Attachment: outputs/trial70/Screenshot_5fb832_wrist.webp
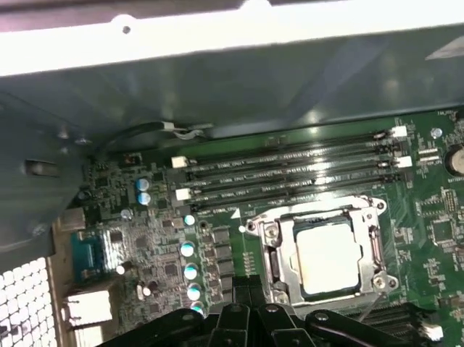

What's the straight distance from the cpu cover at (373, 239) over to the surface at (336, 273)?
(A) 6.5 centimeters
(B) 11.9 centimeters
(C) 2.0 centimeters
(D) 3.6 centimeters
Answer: (D)
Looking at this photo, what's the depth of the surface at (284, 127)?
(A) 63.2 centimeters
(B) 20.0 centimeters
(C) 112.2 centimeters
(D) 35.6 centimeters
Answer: (B)
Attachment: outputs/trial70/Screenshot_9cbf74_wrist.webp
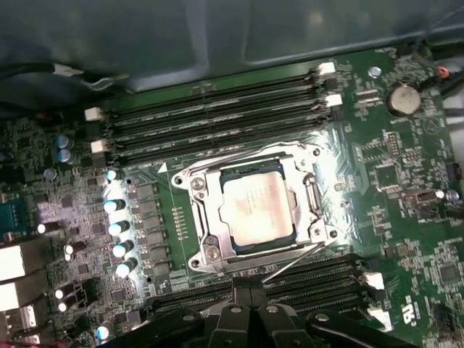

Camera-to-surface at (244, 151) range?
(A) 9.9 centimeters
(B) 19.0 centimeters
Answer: (B)
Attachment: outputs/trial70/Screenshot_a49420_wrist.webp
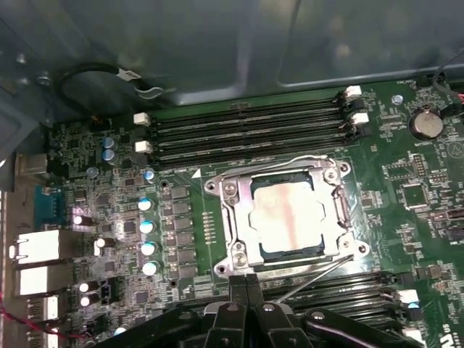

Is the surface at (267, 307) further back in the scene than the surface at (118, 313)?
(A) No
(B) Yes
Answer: (A)
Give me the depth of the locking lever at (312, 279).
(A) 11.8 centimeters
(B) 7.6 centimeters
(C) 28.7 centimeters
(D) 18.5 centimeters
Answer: (D)
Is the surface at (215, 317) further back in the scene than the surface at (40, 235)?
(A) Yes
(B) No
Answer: (B)
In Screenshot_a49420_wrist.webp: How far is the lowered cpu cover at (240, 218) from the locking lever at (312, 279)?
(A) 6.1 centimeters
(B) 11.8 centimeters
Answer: (A)
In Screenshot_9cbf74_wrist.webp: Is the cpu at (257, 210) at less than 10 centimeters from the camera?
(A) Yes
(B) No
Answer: (B)
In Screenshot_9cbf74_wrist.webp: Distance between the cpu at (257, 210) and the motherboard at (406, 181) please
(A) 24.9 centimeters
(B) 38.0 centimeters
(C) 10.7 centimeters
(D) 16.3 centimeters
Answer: (C)
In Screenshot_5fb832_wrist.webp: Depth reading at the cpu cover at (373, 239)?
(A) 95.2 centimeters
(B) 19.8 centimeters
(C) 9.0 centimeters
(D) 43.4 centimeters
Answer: (B)
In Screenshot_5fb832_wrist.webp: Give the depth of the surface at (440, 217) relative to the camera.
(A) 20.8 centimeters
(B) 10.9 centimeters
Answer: (A)
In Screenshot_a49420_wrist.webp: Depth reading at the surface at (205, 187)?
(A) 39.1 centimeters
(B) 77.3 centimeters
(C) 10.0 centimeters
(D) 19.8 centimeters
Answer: (D)
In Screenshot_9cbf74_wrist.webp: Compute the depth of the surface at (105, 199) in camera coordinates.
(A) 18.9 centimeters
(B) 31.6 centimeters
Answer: (A)
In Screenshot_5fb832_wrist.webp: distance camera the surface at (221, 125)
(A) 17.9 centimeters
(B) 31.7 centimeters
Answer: (A)
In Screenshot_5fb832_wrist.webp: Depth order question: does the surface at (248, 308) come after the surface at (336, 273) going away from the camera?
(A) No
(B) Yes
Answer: (A)
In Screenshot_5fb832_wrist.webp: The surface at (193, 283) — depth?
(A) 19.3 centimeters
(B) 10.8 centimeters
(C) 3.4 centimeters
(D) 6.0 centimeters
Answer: (A)
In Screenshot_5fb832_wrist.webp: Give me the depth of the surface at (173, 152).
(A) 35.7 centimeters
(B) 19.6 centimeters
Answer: (B)
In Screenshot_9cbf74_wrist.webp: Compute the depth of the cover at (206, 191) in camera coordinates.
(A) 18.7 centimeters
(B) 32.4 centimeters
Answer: (A)
